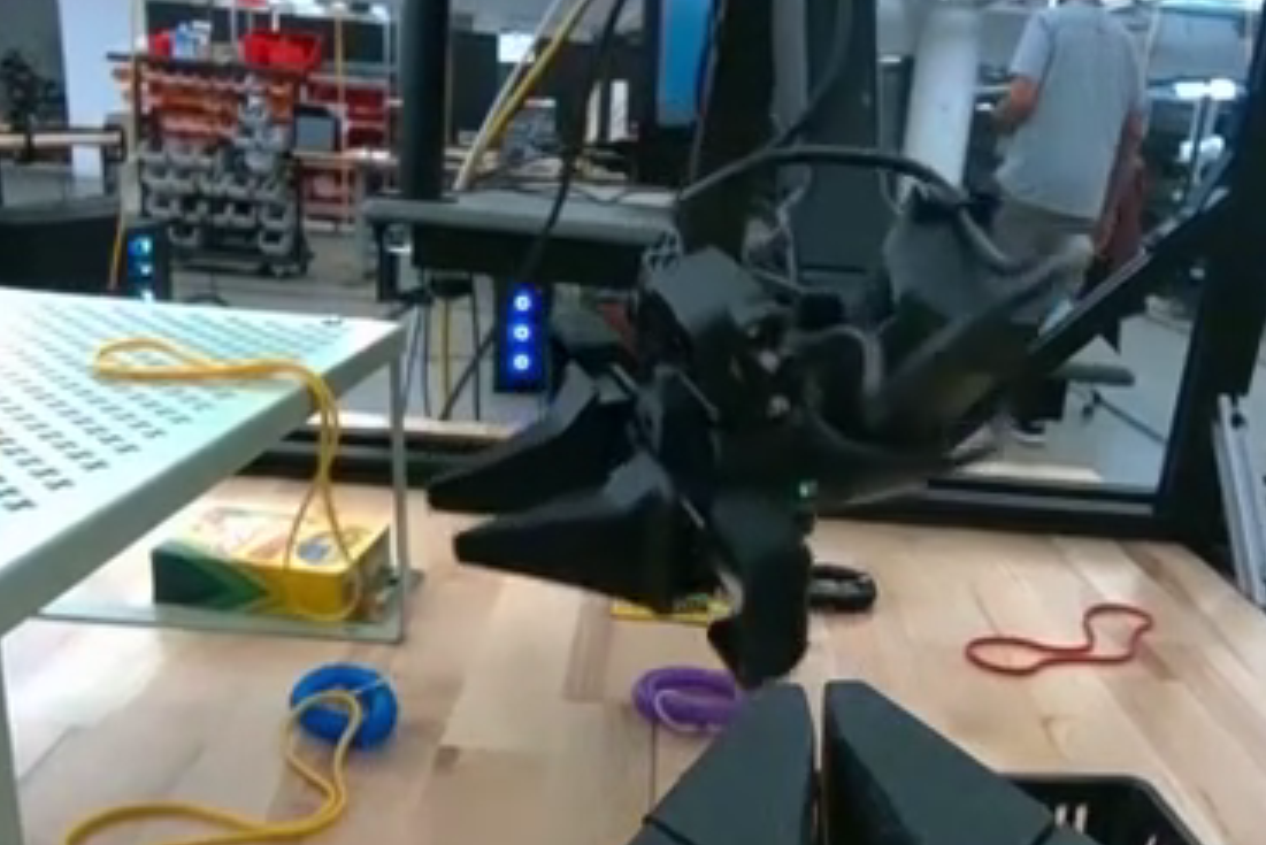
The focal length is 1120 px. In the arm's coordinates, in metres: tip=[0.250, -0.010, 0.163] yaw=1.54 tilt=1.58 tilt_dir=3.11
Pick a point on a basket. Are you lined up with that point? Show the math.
Basket: at (1109, 808)
Spot straight below the gripper: below the picture
Gap right in the picture ≈ 0.131 m
Gap up in the picture ≈ 0.223 m
Picture right, in the arm's axes = (cos(yaw), sin(yaw)) = (cos(1.54), sin(1.54)) = (0.031, 1.000)
Picture up, in the arm's axes = (-sin(yaw), cos(yaw)) = (-1.000, 0.031)
Move = gap right × picture right + gap up × picture up = 0.131 × (0.031, 1.000) + 0.223 × (-1.000, 0.031) = (-0.219, 0.138) m
Target = tip + move = (0.250, -0.010) + (-0.219, 0.138) = (0.031, 0.128) m
Distance to move = √((-0.219)² + 0.138²) = 0.259 m
Lined up (within 0.02 m)? 0.259 ≥ 0.02, so no
